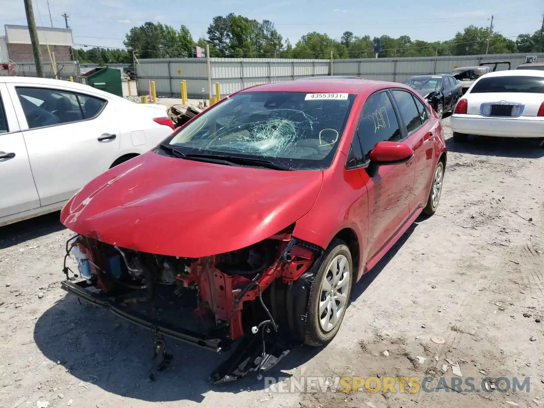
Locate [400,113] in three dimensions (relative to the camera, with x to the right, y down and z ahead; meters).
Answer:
(1.25, -0.88, 4.12)

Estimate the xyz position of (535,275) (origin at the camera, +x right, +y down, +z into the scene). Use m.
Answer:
(2.49, 0.68, 3.98)

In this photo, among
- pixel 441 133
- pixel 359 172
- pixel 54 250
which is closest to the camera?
pixel 359 172

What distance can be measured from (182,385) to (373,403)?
45.7 inches

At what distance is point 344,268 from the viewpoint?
2.98m

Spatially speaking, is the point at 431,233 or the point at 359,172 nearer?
the point at 359,172

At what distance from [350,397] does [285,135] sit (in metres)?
1.90

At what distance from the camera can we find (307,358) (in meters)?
2.86

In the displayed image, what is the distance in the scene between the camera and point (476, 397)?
2535 mm

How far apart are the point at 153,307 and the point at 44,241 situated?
102 inches

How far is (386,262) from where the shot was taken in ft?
14.0

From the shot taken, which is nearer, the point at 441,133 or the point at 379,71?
the point at 441,133

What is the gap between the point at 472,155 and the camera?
881cm

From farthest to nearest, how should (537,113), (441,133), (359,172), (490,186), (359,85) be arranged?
(537,113) → (490,186) → (441,133) → (359,85) → (359,172)

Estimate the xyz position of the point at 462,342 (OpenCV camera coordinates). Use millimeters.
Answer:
(1374, 998, 3039)

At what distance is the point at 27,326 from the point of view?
3207 millimetres

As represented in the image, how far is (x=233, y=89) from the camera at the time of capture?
2723 centimetres

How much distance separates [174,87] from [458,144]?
73.9 feet

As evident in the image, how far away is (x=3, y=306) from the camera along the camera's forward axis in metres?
3.47

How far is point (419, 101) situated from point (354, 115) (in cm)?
197

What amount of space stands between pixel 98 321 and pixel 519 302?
3.45 metres

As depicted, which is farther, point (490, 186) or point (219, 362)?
point (490, 186)

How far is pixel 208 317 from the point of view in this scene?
101 inches
